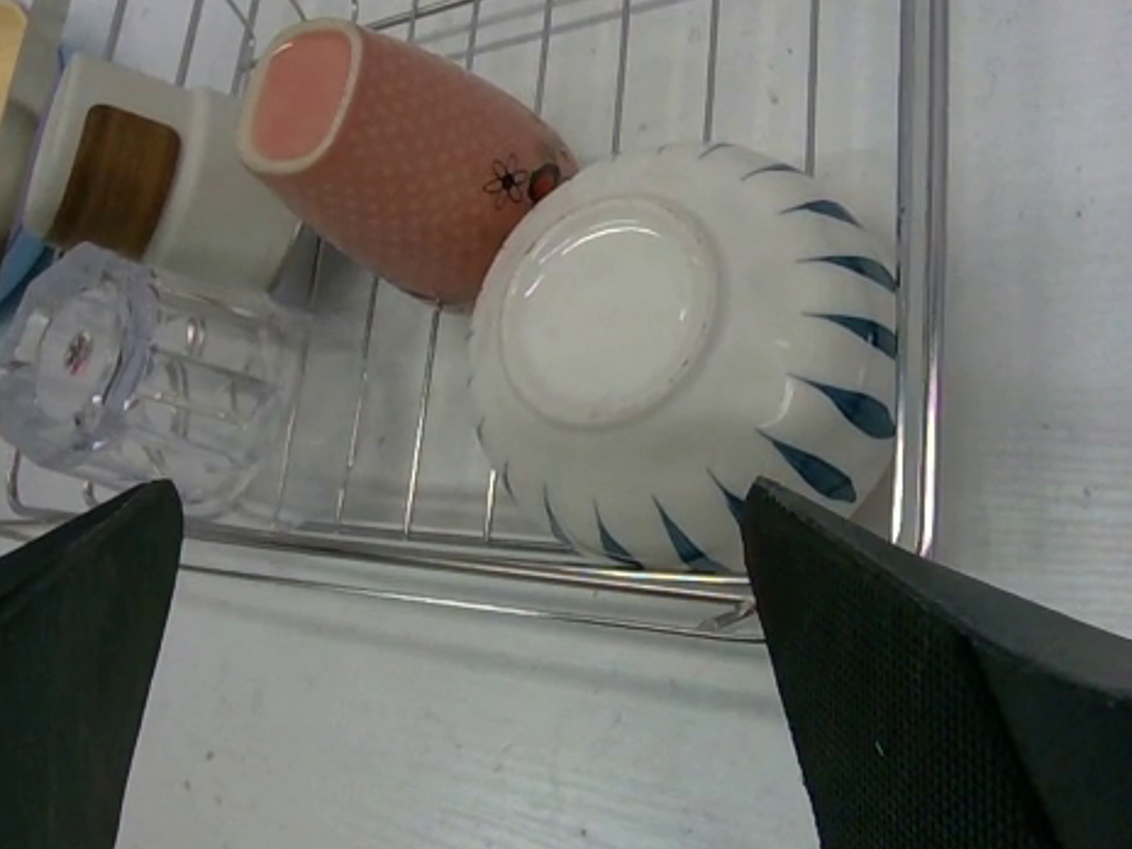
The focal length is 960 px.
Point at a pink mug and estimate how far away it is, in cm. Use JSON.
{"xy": [408, 162], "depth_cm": 24.1}
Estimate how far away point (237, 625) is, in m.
0.362
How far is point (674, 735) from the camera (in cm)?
25.7
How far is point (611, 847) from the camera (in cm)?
25.9
